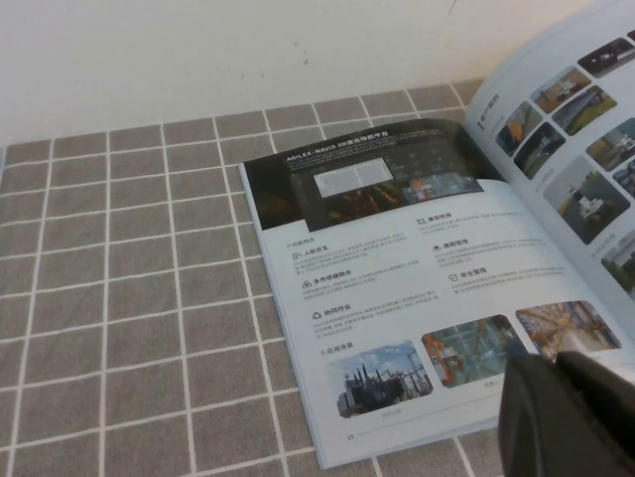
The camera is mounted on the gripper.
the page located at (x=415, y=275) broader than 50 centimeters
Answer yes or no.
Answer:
No.
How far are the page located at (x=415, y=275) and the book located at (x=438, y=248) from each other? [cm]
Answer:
Estimated: 3.1 centimeters.
